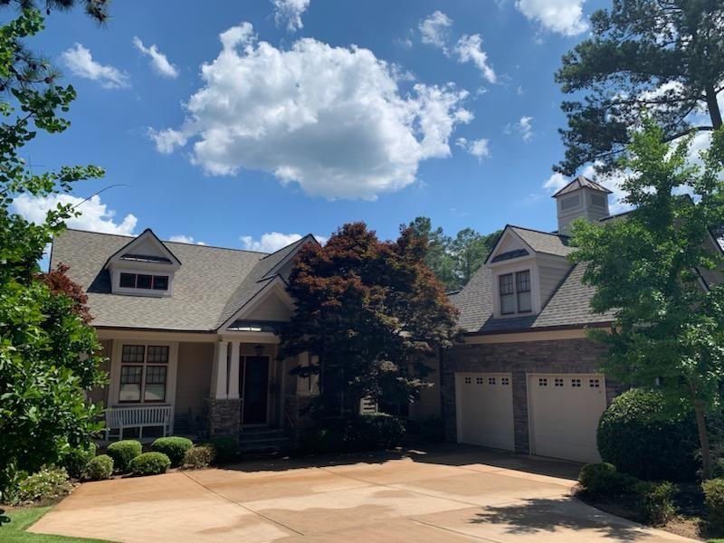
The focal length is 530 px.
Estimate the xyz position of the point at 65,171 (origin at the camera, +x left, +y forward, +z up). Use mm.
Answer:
(3018, 5367, 1018)

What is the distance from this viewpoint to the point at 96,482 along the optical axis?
12281 millimetres

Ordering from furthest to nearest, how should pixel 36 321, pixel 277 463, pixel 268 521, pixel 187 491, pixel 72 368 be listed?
1. pixel 277 463
2. pixel 187 491
3. pixel 268 521
4. pixel 72 368
5. pixel 36 321

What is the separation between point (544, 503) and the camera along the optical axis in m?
9.90

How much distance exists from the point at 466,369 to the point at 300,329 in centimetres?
585

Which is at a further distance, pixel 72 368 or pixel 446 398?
pixel 446 398

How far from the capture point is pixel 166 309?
57.2 ft

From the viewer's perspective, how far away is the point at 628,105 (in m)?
20.0

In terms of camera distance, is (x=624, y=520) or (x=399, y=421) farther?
(x=399, y=421)

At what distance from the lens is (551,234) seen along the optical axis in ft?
60.7

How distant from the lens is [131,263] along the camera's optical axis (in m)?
17.9

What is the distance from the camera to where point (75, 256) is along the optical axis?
18500 mm

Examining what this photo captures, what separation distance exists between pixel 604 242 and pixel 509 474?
20.1ft

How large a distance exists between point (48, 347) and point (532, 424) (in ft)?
44.8

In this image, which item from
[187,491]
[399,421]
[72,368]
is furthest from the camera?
[399,421]

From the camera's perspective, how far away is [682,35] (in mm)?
18250

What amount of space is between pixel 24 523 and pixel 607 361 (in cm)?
1042

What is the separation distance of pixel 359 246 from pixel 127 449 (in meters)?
8.50

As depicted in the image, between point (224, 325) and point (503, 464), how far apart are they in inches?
354

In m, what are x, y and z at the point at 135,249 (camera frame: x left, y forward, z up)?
(7.81, 18.16, 0.76)

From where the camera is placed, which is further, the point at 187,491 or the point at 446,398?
the point at 446,398

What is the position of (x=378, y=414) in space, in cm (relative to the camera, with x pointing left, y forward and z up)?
(-57, 1809, -489)

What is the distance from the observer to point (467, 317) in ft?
62.2
